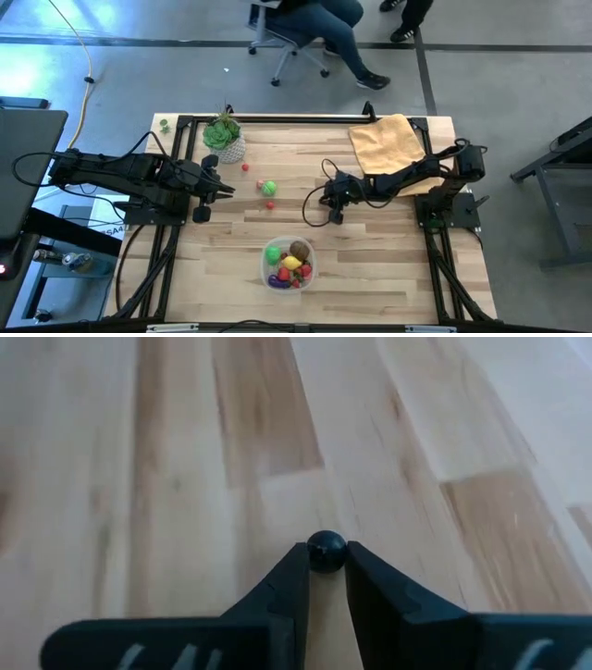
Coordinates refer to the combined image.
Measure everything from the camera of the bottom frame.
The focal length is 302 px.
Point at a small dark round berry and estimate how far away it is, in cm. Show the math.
Pixel: (326, 551)
Opposite edges: (324, 530), (331, 572)
Size in the image = √((331 - 324)² + (572 - 530)²) = 43 px
Actual size ≈ 1.5 cm
Depth = focal length · actual size / size in the image = 302 · 1.5 / 43 = 10.5 cm
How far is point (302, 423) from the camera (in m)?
0.146
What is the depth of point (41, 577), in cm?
12.3
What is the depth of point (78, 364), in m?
0.175
